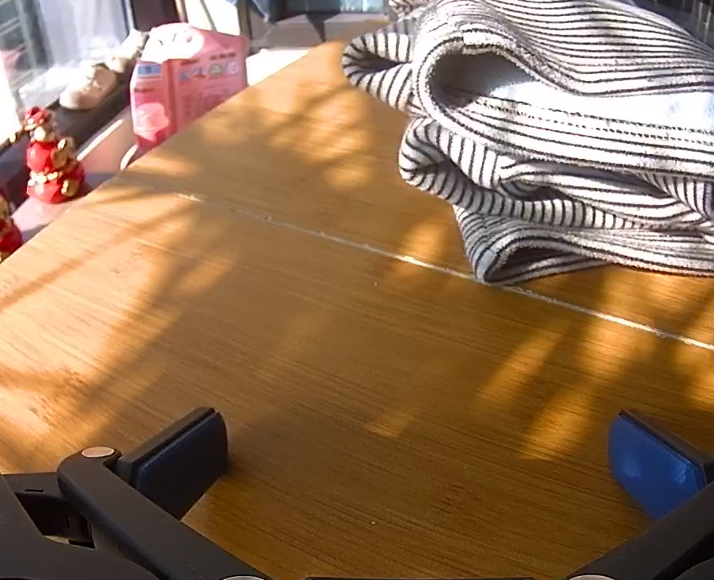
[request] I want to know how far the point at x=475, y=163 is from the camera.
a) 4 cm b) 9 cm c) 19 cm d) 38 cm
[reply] c)
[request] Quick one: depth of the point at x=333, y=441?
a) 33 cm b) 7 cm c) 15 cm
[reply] c)
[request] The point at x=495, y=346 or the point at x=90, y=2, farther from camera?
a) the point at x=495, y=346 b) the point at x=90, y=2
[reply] b)
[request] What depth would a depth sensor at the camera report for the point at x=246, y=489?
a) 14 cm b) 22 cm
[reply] a)
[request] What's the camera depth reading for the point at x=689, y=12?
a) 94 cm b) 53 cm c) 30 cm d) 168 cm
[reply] a)
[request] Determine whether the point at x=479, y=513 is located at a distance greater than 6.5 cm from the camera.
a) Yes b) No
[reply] a)
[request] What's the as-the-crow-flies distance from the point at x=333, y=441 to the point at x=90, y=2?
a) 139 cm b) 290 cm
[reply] a)
